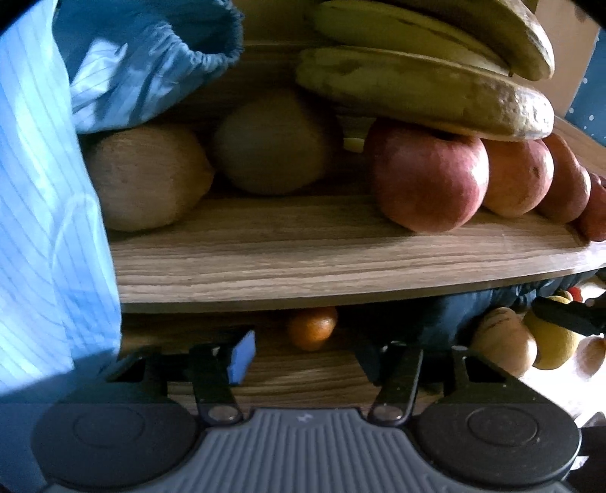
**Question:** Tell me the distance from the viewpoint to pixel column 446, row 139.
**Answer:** 9.7 cm.

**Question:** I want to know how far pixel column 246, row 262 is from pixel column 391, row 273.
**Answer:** 6.5 cm.

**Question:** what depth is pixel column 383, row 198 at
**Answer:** 11.6 cm.

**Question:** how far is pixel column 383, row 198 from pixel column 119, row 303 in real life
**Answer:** 12.7 cm.

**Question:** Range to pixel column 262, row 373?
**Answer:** 15.5 cm.

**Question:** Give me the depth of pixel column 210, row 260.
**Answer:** 11.9 cm.

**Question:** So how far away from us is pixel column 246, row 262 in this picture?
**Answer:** 12.0 cm.

